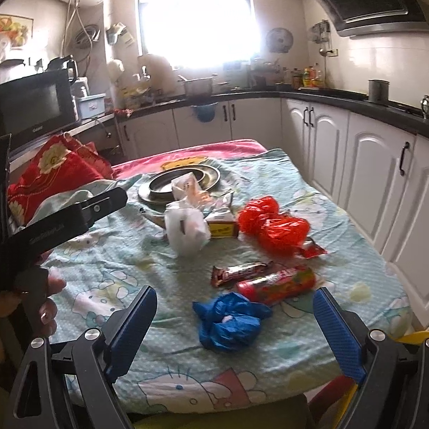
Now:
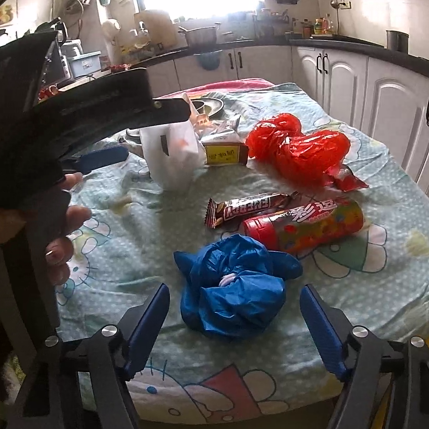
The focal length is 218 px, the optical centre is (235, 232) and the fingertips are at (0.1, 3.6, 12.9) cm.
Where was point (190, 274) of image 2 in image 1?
[205, 316]
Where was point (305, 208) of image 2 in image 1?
[275, 275]
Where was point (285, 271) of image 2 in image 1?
[261, 314]
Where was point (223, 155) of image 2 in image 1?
[221, 230]
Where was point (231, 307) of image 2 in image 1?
[229, 333]
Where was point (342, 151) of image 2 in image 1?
[304, 233]
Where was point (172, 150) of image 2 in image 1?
[187, 230]
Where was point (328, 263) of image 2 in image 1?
[290, 309]
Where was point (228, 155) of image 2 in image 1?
[225, 231]
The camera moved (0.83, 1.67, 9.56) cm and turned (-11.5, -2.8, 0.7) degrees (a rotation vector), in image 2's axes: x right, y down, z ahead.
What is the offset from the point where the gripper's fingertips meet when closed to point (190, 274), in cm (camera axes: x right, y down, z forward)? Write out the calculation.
In image 1: (205, 316)
Lens distortion: small
With the camera's turn undone = (205, 316) rotated by (11.5, 2.8, -0.7) degrees = (218, 269)
Shift in x = 218 − 190 = 28 px
Pixels from centre = 218 − 235 = -17 px
Depth = (focal length × move right − pixels from centre × move ahead) ÷ shift = (218 × 0.83 − (-17) × 9.56) ÷ 28 = (180.94 − (-162.52)) ÷ 28 = 343.46 ÷ 28 = 12.3 cm
Right of the camera = (x − centre x) × depth ÷ focal length = (190 − 235) × 12.3 ÷ 218 = -2.5 cm
Down from the camera = (y − centre y) × depth ÷ focal length = (274 − 232) × 12.3 ÷ 218 = 2.4 cm
From the fingertips = (right, down, depth) − fingertips = (-2.5, 2.4, 12.3) − (0.1, 3.6, 12.9) = (-2.6, -1.2, -0.6) cm
Between the fingers? maybe
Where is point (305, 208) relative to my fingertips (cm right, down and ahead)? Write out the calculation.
In image 1: (275, 275)
Lens distortion: too large to triangulate
Estimated depth ≈ 15.2 cm
Right of the camera ≈ 5.1 cm
Down from the camera ≈ -1.7 cm
From the fingertips = (right, down, depth) − fingertips = (5.1, -1.7, 15.2) − (0.1, 3.6, 12.9) = (5.0, -5.3, 2.3) cm
Between the fingers? no
